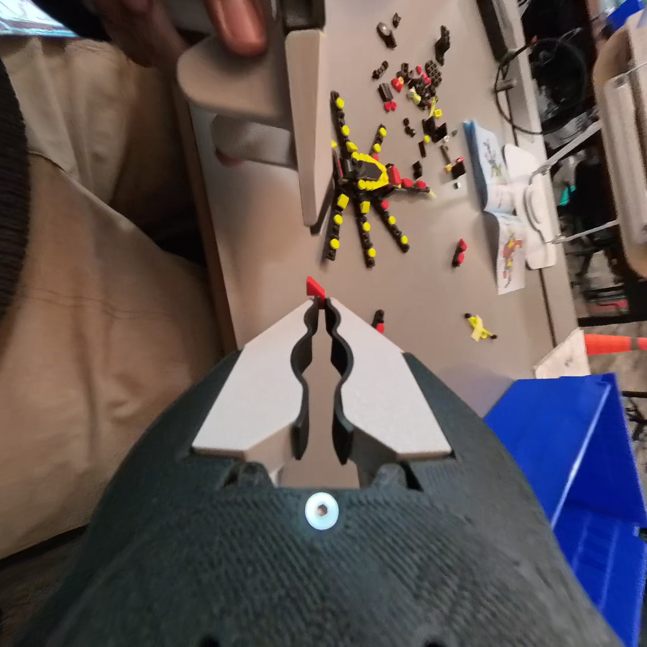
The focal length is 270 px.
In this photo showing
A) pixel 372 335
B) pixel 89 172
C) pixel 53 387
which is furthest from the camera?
pixel 89 172

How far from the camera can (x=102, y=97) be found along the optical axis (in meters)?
0.215

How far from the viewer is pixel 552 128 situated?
1648 millimetres

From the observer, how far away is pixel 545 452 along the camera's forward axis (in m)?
0.246

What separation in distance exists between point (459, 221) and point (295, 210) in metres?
0.254

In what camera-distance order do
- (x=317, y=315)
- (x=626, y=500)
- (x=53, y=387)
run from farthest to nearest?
(x=626, y=500)
(x=53, y=387)
(x=317, y=315)

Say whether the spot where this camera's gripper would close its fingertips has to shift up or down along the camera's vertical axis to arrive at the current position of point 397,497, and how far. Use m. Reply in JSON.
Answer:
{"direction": "down", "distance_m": 0.048}

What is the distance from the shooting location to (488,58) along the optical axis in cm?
47.6

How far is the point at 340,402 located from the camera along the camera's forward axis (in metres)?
0.076

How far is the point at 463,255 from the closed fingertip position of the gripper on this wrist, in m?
0.262

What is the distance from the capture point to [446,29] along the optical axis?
1.192ft

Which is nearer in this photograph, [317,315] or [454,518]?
[454,518]

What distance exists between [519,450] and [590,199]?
235.9cm

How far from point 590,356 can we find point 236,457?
14.285ft

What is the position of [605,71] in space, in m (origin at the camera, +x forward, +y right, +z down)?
(0.360, 0.374, -0.334)

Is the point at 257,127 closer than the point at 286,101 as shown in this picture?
No

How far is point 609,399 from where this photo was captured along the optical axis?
33.4 centimetres

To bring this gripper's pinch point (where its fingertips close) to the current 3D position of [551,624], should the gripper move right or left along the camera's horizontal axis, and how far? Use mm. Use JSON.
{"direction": "right", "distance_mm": 32}

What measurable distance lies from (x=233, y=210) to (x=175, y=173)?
12.0 cm

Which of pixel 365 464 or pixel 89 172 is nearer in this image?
pixel 365 464

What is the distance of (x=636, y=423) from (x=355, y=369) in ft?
18.156

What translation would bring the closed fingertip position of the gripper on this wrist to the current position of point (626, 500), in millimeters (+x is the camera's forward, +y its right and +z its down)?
(197, 391, 243)

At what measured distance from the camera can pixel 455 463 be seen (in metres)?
0.062

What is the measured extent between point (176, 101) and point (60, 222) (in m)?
0.110

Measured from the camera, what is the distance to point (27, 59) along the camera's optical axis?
18.0cm

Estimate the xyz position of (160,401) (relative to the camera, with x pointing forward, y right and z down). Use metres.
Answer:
(0.204, -0.122, 0.059)

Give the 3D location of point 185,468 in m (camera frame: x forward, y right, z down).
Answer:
(0.060, -0.031, 0.032)
